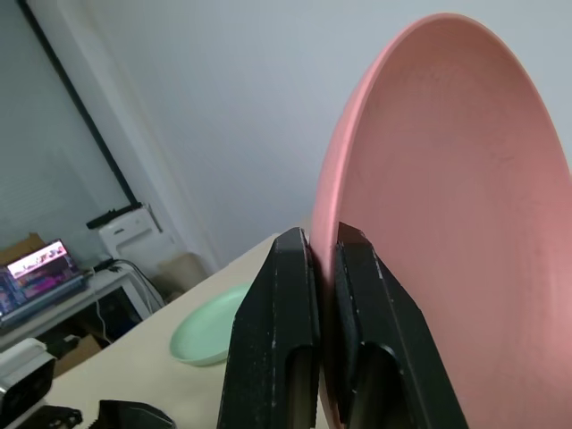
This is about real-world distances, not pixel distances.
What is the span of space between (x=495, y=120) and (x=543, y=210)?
0.194 ft

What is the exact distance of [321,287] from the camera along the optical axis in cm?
7.5

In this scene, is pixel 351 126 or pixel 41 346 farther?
pixel 41 346

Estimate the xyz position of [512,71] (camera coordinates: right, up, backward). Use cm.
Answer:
(10.2, 6.4, -15.4)

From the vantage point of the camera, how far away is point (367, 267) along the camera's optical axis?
0.230 feet

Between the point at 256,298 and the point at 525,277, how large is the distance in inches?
6.87

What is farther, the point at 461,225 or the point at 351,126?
the point at 461,225

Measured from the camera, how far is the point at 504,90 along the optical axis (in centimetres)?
16.0

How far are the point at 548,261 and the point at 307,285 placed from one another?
17.9 cm

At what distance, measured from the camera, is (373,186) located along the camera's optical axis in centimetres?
11.9

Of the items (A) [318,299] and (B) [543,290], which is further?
(B) [543,290]

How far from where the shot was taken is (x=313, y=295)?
0.07 m

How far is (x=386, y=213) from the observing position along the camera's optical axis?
0.12 metres

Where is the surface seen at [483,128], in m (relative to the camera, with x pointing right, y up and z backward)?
(0.095, 0.042, -0.165)

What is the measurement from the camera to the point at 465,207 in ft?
0.53

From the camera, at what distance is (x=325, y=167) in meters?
0.09

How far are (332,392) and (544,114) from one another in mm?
177
